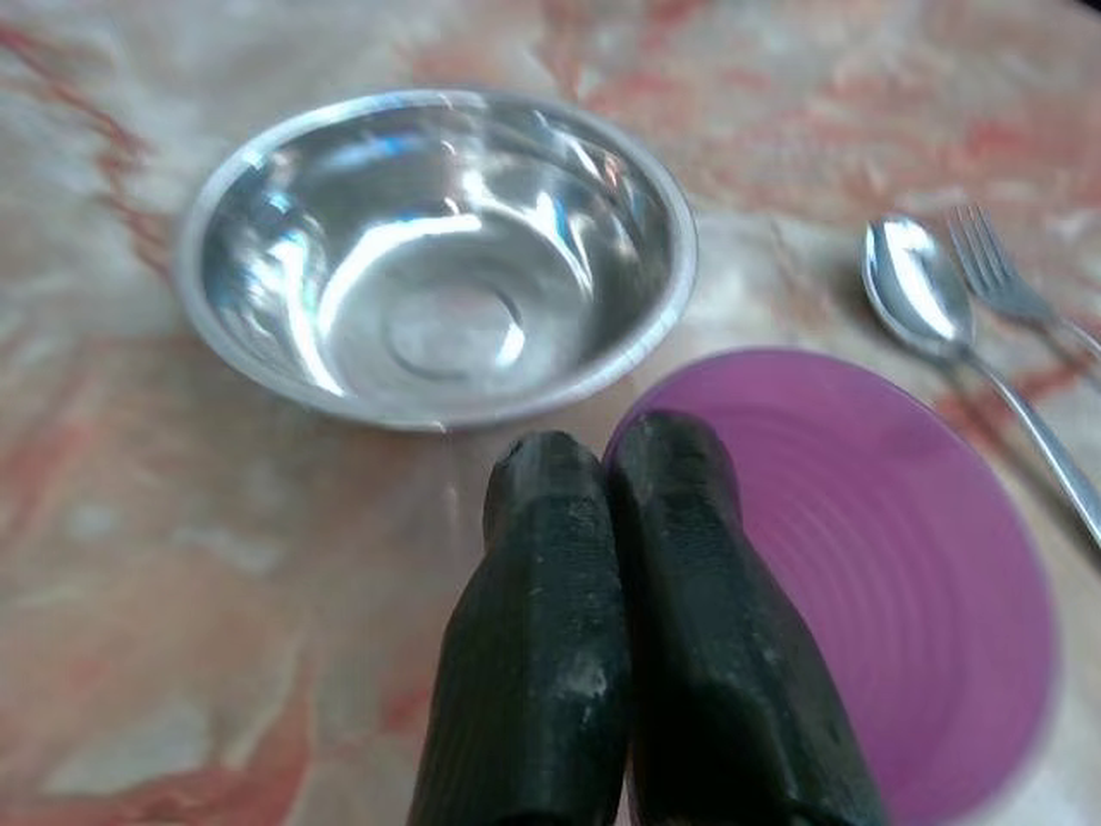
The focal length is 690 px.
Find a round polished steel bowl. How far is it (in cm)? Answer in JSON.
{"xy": [439, 250], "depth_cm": 24.8}
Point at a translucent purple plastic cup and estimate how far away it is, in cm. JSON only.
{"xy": [861, 568], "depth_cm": 13.6}
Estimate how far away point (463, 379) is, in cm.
22.7
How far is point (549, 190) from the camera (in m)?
0.242
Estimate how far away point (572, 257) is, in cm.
24.2
